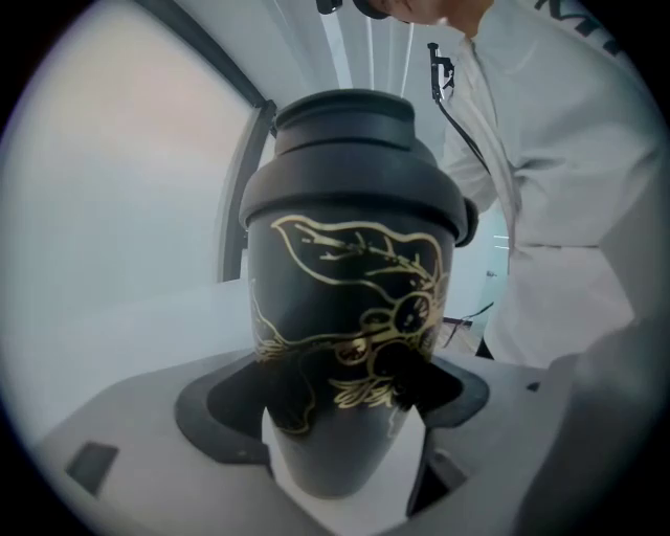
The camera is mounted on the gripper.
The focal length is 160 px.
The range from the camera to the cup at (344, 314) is 6.6 cm.
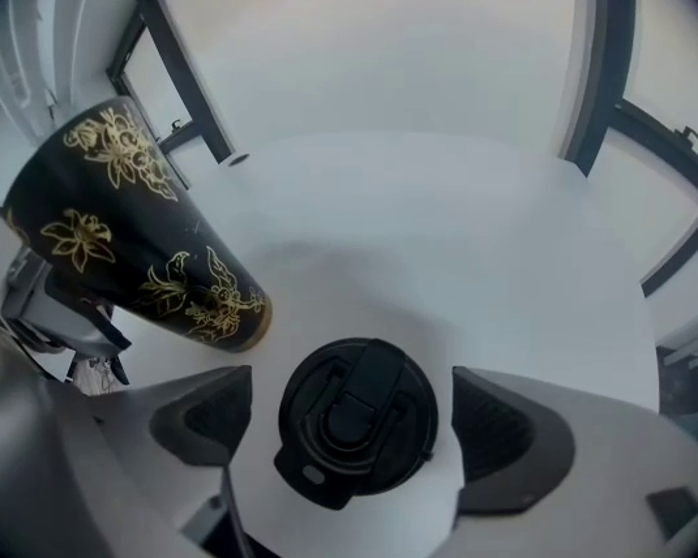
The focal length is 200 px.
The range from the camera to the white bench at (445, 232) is 19.0 cm.
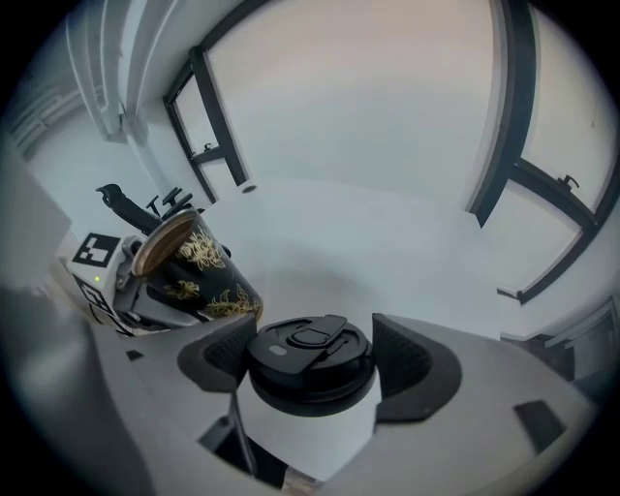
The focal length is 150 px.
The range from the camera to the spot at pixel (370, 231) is 31.0 cm.
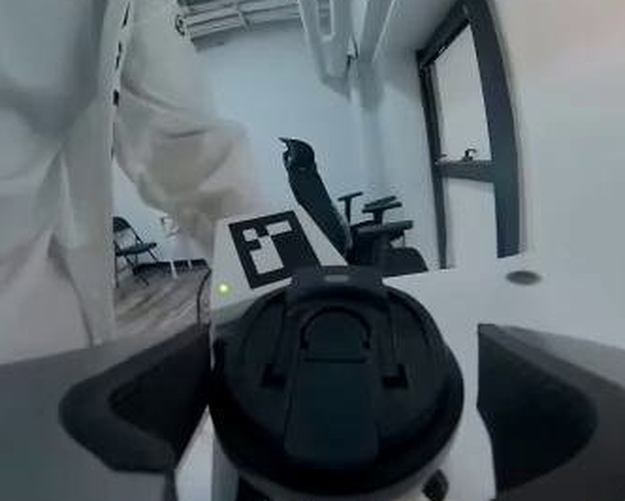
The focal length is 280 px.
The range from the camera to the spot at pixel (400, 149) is 195.5 cm.
